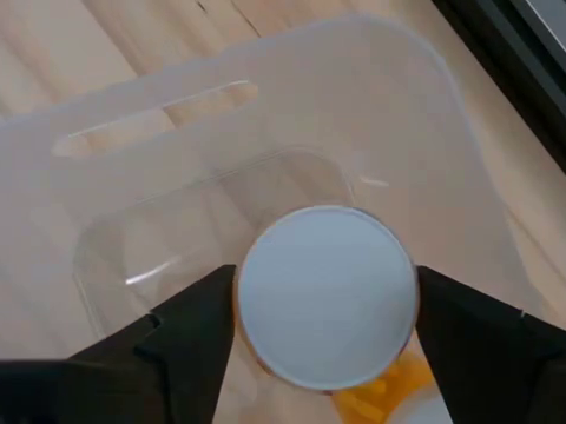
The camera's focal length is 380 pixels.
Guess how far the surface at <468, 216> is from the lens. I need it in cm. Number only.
17.3

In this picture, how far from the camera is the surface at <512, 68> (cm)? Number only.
17.3

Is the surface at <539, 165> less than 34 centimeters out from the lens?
yes

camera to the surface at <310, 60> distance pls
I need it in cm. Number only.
17.6

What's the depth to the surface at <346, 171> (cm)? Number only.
17.1

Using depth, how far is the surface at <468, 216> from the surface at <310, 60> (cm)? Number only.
10.2

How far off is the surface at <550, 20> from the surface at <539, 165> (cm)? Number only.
7.0

